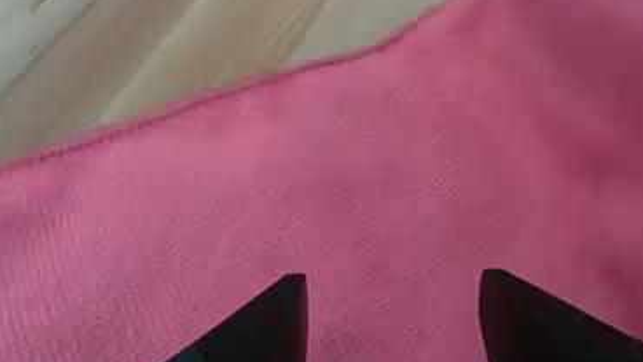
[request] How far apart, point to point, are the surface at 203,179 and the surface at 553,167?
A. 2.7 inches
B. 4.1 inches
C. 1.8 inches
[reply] B. 4.1 inches
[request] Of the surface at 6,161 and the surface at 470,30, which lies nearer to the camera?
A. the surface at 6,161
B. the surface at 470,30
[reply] A. the surface at 6,161
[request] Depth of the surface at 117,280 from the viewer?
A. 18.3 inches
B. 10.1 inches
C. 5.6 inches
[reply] C. 5.6 inches
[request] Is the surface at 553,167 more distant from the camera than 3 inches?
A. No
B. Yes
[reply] B. Yes
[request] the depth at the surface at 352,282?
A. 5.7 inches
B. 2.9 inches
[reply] A. 5.7 inches
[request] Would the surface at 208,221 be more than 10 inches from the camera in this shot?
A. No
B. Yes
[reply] A. No
